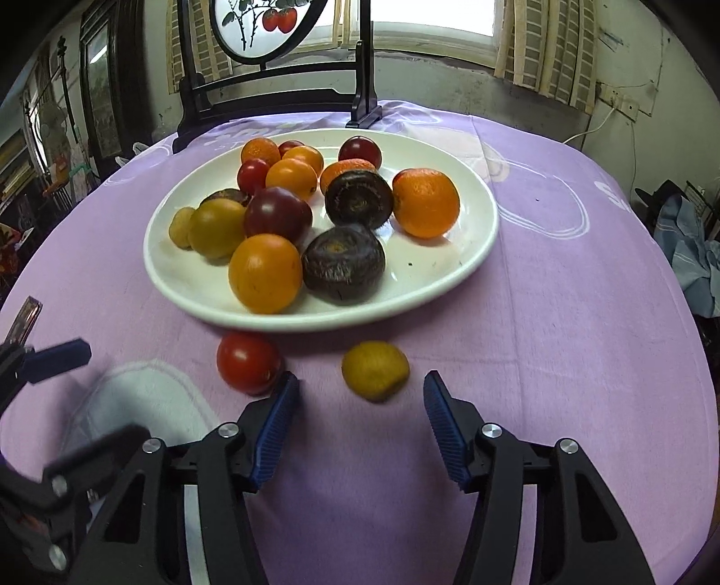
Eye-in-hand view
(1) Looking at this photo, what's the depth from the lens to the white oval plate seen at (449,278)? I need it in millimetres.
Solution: 115 millimetres.
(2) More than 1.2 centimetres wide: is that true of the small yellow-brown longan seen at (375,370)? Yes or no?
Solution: Yes.
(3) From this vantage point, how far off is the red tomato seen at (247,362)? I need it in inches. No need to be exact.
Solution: 4 inches.
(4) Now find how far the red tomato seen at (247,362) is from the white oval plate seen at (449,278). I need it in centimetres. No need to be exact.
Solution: 9 centimetres.
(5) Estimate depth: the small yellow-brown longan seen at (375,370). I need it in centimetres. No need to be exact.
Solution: 11 centimetres.
